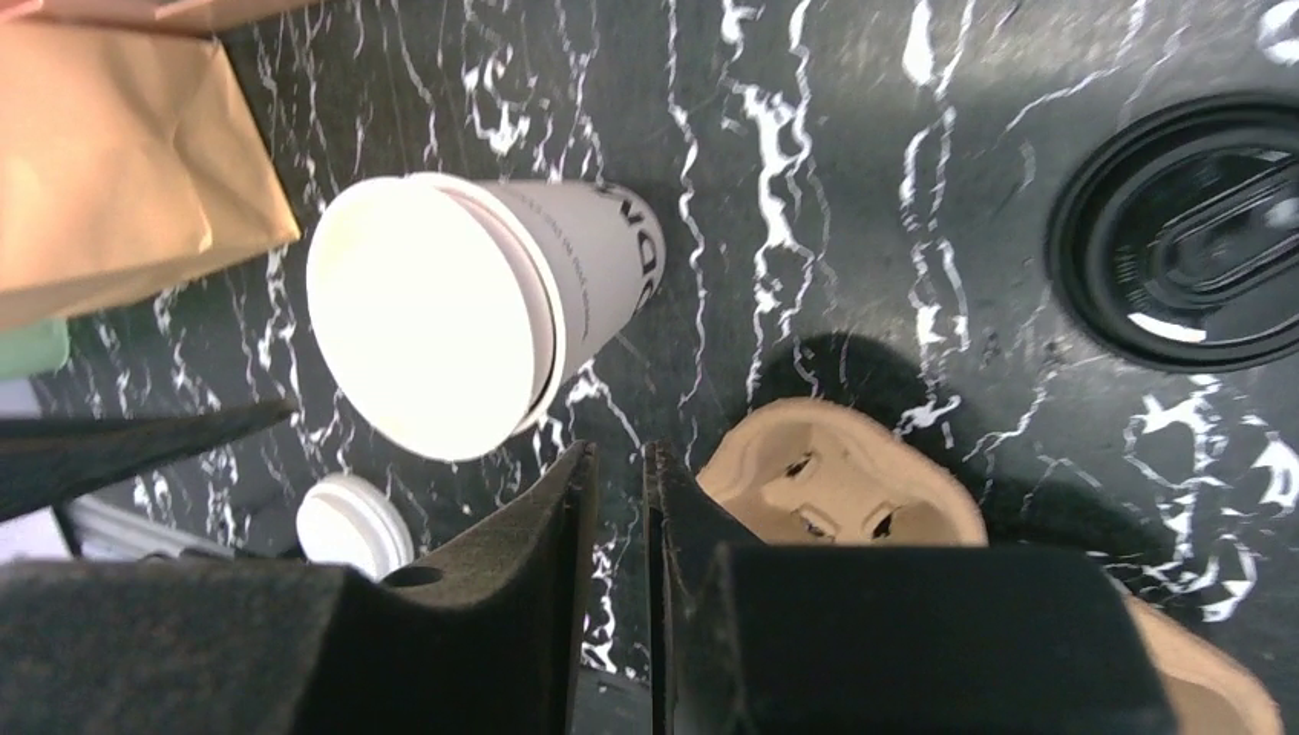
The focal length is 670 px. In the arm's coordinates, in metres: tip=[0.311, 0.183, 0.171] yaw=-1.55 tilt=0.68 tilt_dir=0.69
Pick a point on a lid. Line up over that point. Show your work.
Lid: pixel (1175, 221)
Going straight down, the gripper lands at: (792, 299)
Gap right in the picture ~ 0.122 m
Gap up in the picture ~ 0.042 m
Picture right, in the arm's axes = (cos(yaw), sin(yaw)) = (cos(-1.55), sin(-1.55)) = (0.021, -1.000)
Picture up, in the arm's axes = (-sin(yaw), cos(yaw)) = (1.000, 0.021)
Move = gap right * picture right + gap up * picture up = 0.122 * (0.021, -1.000) + 0.042 * (1.000, 0.021) = (0.045, -0.121) m
New position = tip + move = (0.311, 0.183) + (0.045, -0.121) = (0.356, 0.062) m
Distance to move = sqrt(0.045**2 + (-0.121)**2) = 0.129 m
Already lined up (within 0.02 m)? 0.129 >= 0.02, so no
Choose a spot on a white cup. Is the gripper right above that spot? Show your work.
White cup: pixel (480, 282)
Going straight down, the gripper lands at: (792, 299)
Gap right in the picture ~ -0.058 m
Gap up in the picture ~ 0.027 m
Picture right, in the arm's axes = (cos(yaw), sin(yaw)) = (cos(-1.55), sin(-1.55)) = (0.021, -1.000)
Picture up, in the arm's axes = (-sin(yaw), cos(yaw)) = (1.000, 0.021)
Move = gap right * picture right + gap up * picture up = -0.058 * (0.021, -1.000) + 0.027 * (1.000, 0.021) = (0.026, 0.059) m
New position = tip + move = (0.311, 0.183) + (0.026, 0.059) = (0.337, 0.242) m
Distance to move = sqrt(0.026**2 + 0.059**2) = 0.064 m
Lined up (within 0.02 m)? 0.064 >= 0.02, so no
